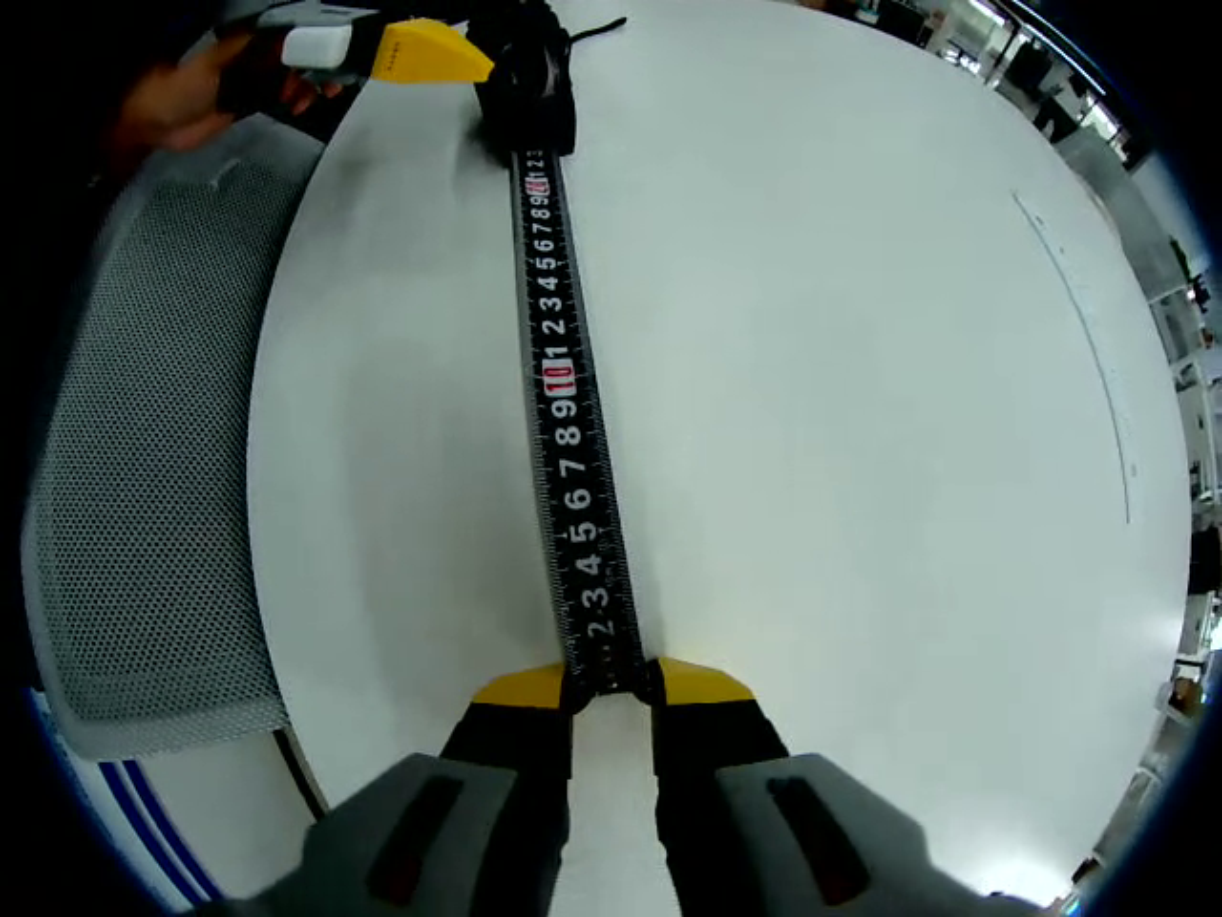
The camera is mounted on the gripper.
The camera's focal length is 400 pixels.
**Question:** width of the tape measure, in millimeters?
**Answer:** Approx. 22 millimetres.

